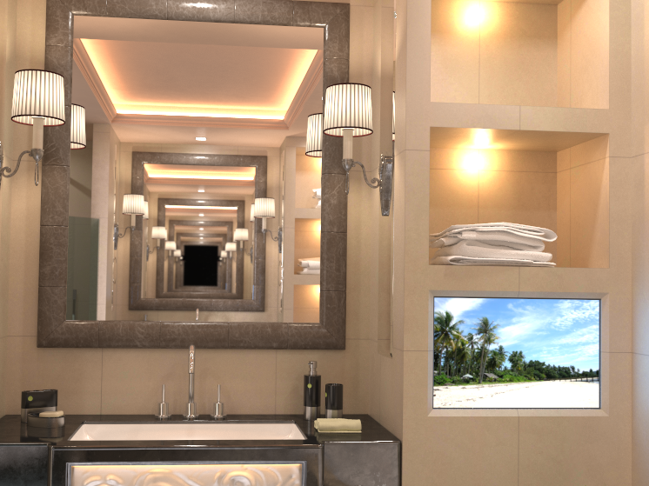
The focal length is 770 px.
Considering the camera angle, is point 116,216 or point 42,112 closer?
point 42,112

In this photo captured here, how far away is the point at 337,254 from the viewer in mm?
2894

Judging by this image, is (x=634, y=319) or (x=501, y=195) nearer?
(x=634, y=319)

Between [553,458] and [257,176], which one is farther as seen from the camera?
[257,176]

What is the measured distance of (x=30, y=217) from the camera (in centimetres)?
276

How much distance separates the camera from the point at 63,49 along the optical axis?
9.10 ft

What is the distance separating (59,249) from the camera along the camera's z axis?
8.98ft

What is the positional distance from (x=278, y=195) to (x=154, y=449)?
3.50 ft

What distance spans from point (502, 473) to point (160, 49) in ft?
6.25

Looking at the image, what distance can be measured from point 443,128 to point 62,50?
1.40 meters

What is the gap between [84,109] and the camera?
2793 mm

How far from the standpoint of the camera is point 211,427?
106 inches

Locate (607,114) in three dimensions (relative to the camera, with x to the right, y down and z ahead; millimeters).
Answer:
(929, -423, 2600)

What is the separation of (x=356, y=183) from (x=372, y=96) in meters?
0.34

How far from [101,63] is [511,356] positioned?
1.78 metres

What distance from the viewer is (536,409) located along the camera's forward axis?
2.53 m

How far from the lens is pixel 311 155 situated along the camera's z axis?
2.92 meters

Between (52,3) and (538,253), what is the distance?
1.93 metres

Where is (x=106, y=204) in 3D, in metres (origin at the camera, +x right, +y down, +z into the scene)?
(-0.80, -0.14, 2.79)

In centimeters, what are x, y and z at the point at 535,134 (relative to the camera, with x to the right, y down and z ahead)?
(70, -36, 262)

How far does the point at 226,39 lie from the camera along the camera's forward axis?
289 centimetres
